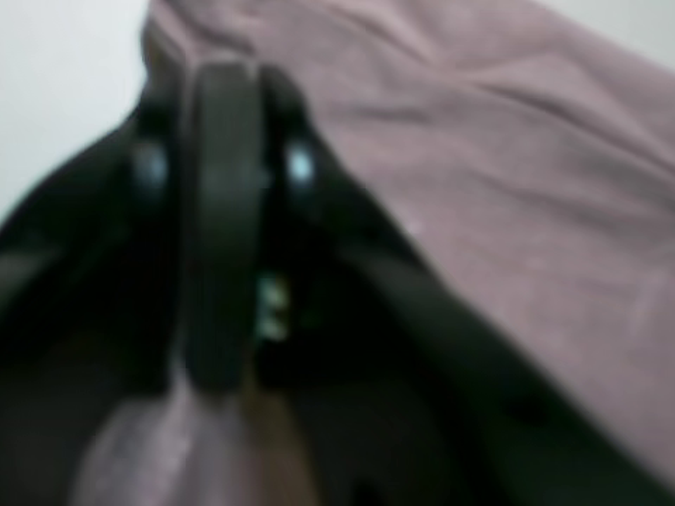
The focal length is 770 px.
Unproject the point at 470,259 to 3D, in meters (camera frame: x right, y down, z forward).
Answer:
(0.024, 0.001, 0.155)

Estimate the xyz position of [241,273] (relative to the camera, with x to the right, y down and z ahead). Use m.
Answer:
(-0.012, 0.002, 0.097)

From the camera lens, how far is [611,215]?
16.1 centimetres

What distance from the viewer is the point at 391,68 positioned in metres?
0.14

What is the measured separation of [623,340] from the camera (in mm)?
163

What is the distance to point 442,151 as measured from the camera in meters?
0.15

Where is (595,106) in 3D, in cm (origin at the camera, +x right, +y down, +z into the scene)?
(4.9, -2.9, 15.6)

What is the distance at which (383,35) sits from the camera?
146 mm

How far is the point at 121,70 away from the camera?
0.13 meters

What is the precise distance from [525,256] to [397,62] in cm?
4.6

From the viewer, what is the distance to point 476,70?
0.15 meters

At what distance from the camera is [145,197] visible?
9.0 centimetres

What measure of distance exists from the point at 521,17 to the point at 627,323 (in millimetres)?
63

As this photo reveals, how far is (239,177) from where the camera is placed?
93 mm
